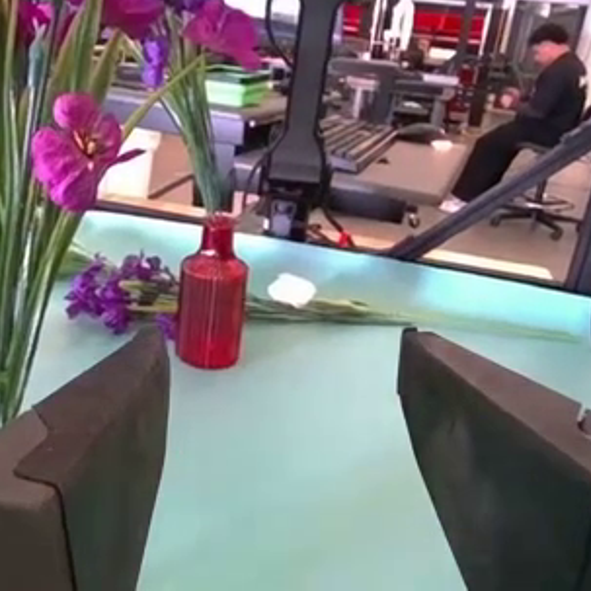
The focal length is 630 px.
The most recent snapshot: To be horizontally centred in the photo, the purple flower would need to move right.
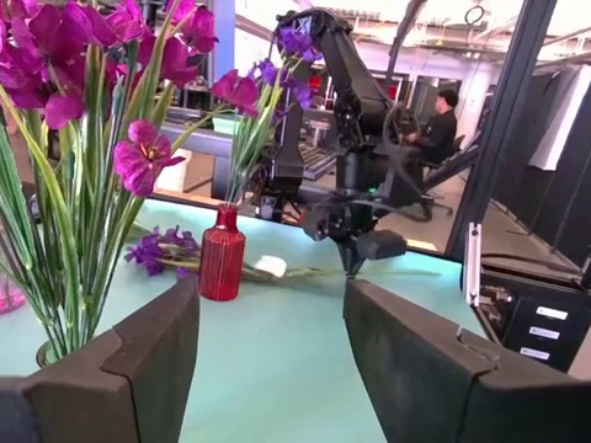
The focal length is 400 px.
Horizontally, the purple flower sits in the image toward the left.
